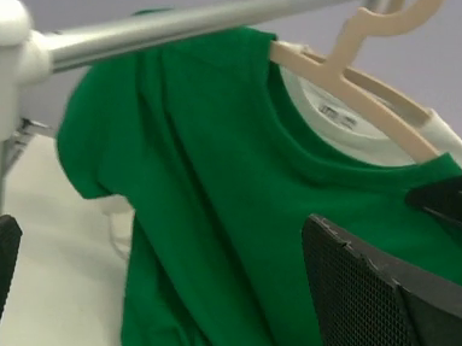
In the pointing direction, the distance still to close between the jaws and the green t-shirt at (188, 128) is 24.8 cm.
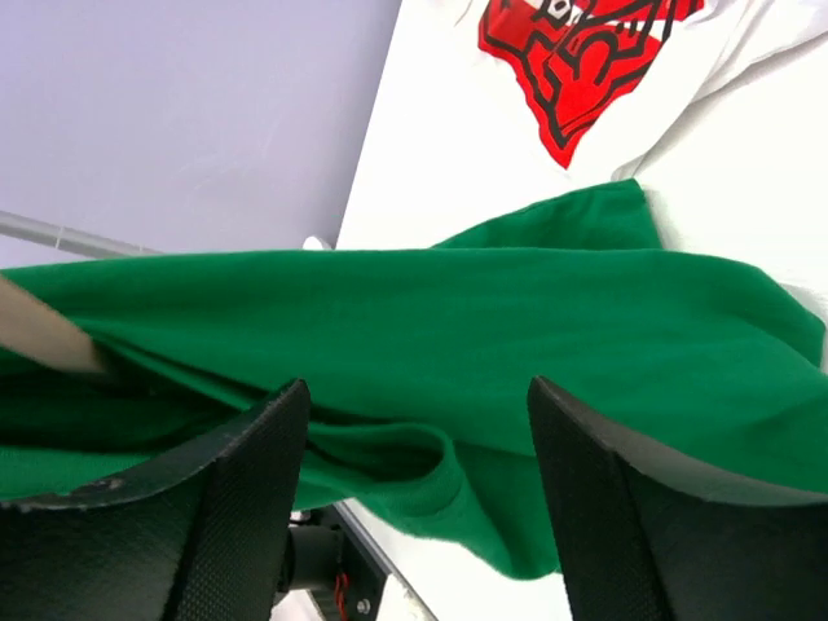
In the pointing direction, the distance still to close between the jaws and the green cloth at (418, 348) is 3.4 cm.
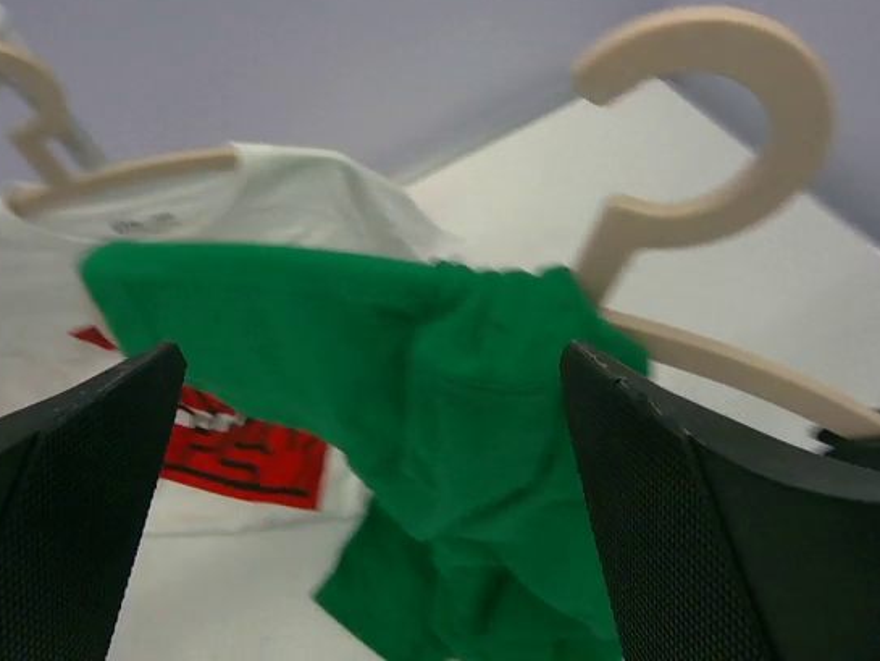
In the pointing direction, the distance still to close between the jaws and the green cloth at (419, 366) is 5.5 cm.
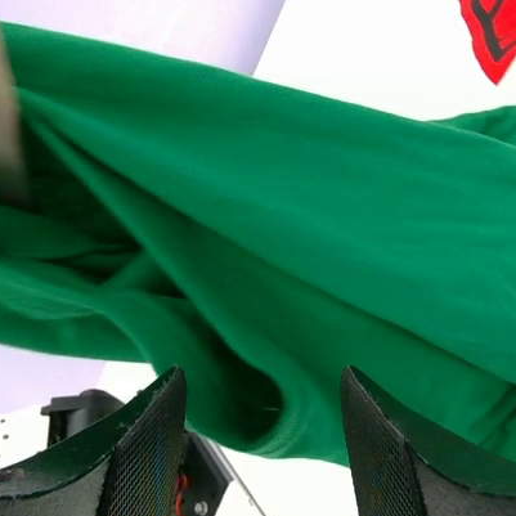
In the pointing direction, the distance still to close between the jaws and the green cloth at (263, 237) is 3.8 cm.
